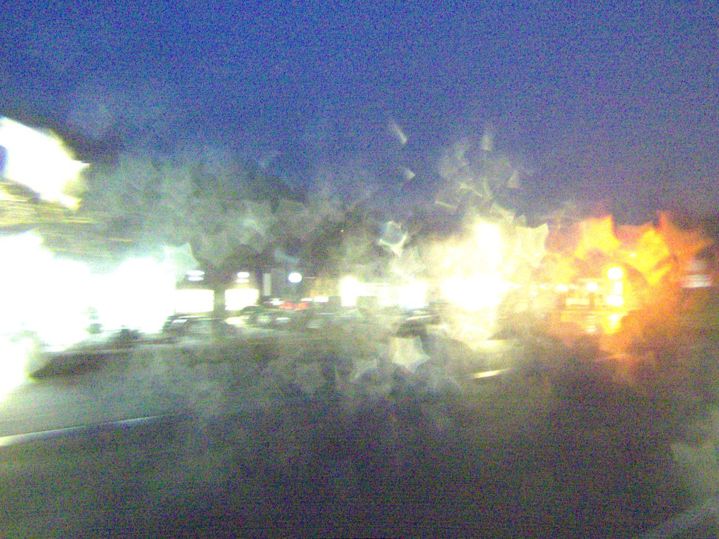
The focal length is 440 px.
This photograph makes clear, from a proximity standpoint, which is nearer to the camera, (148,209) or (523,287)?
(148,209)

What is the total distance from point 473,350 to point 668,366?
3.08 m

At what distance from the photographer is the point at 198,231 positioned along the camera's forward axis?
27.4 m

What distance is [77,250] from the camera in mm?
24656

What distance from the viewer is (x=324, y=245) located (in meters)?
35.0

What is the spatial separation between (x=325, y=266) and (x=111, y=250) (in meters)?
15.4

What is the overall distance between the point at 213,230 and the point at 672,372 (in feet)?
88.4

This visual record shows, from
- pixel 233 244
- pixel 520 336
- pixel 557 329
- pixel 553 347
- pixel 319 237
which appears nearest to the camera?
pixel 553 347

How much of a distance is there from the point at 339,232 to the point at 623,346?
999 inches

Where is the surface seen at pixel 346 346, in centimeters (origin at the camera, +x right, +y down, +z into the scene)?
(-27, 156, 935)

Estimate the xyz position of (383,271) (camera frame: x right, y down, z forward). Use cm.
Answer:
(212, 20, 3868)

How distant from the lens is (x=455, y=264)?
41.3 metres

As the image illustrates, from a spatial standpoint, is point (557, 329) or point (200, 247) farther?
point (200, 247)

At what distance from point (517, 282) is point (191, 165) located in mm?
48869

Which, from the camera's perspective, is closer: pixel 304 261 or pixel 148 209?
pixel 148 209

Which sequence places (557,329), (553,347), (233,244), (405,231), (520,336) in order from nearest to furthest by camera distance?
(553,347) < (520,336) < (557,329) < (233,244) < (405,231)

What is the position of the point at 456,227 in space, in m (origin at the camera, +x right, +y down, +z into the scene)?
(9.49, -3.99, 43.13)

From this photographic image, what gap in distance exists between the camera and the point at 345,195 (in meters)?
34.2

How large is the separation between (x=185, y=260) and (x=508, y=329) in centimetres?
4724

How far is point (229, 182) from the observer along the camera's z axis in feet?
96.6

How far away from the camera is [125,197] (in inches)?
940

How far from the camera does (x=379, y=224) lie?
37.3 meters

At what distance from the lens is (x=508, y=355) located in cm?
773
